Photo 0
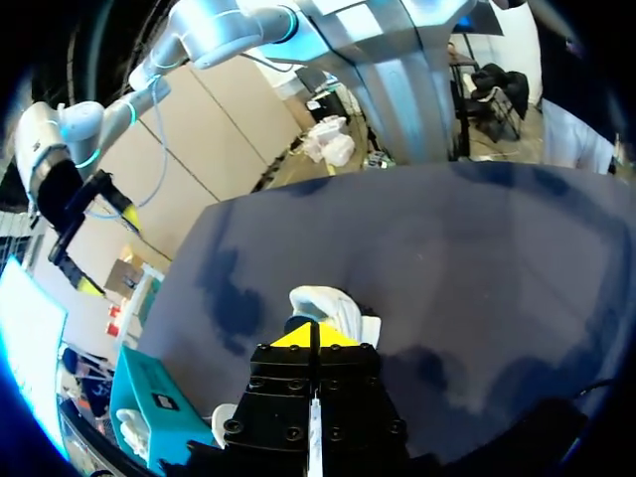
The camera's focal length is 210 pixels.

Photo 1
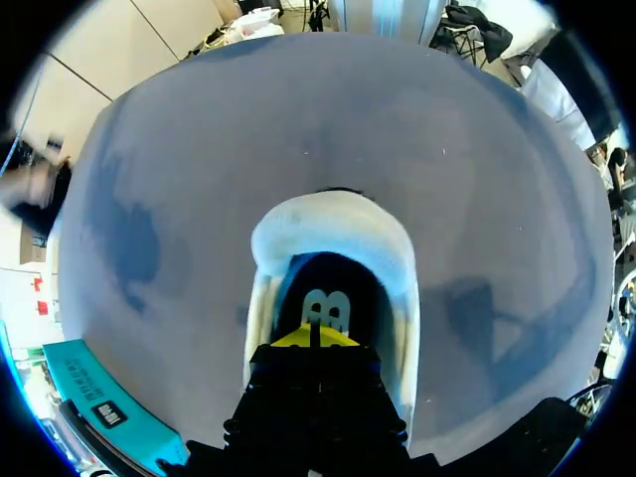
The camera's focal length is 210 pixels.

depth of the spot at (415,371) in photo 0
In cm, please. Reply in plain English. As far as I can tell, the spot at (415,371) in photo 0 is 19.8cm from the camera.
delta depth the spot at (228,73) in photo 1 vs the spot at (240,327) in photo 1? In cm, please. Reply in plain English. Along the viewing axis, the spot at (228,73) in photo 1 lies beyond the spot at (240,327) in photo 1 by 4.2cm.
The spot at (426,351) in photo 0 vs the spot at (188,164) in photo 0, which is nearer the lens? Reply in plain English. From the camera's viewpoint, the closer of the spot at (426,351) in photo 0 and the spot at (188,164) in photo 0 is the spot at (426,351) in photo 0.
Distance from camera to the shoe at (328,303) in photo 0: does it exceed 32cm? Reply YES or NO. NO.
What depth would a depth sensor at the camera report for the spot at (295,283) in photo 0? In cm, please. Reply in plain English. From the lens, the spot at (295,283) in photo 0 is about 37.2cm away.
